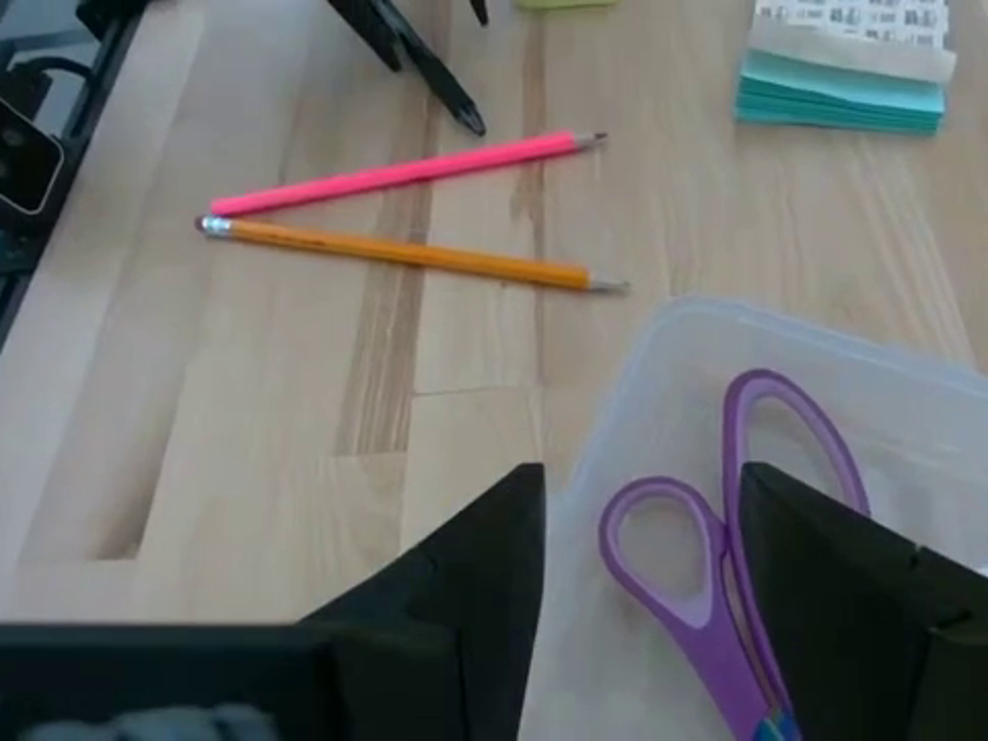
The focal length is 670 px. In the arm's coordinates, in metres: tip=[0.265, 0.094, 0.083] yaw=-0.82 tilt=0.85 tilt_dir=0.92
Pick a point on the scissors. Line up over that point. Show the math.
Scissors: at (700, 618)
Spot straight below the gripper: (676, 584)
Gap right in the image: about 0.006 m
Gap up in the image: about -0.010 m
Image right, in the arm's axes = (cos(yaw), sin(yaw)) = (cos(-0.82), sin(-0.82)) = (0.682, -0.731)
Image up, in the arm's axes = (-sin(yaw), cos(yaw)) = (0.731, 0.682)
Move = gap right * image right + gap up * image up = 0.006 * (0.682, -0.731) + (-0.010) * (0.731, 0.682) = (-0.003, -0.011) m
Target = tip + move = (0.265, 0.094) + (-0.003, -0.011) = (0.262, 0.083) m
Length of the move = sqrt((-0.003)^2 + (-0.011)^2) = 0.011 m
Lined up before moving (within 0.02 m)? 0.011 < 0.02, so yes
